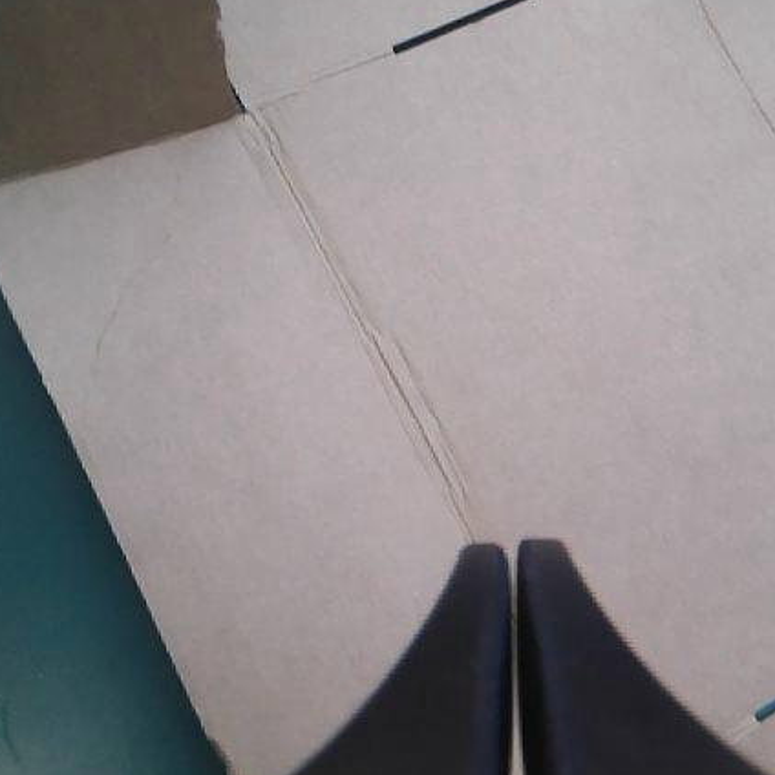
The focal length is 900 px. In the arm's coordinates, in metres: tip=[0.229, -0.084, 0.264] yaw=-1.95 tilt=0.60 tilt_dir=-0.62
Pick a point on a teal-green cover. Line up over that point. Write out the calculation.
Teal-green cover: at (68, 746)
Where the gripper would land: (423, 586)
Offset right in the picture ≈ -0.111 m
Offset up in the picture ≈ -0.045 m
Picture right, in the arm's axes = (cos(yaw), sin(yaw)) = (cos(-1.95), sin(-1.95)) = (-0.370, -0.929)
Picture up, in the arm's axes = (-sin(yaw), cos(yaw)) = (0.929, -0.370)
Move = offset right × picture right + offset up × picture up = -0.111 × (-0.370, -0.929) + (-0.045) × (0.929, -0.370) = (-0.001, 0.120) m
Goal = tip + move = (0.229, -0.084) + (-0.001, 0.120) = (0.228, 0.036) m
Length of the move = √((-0.001)² + 0.120²) = 0.120 m
Lined up before the move (within 0.02 m)? 0.120 ≥ 0.02, so no
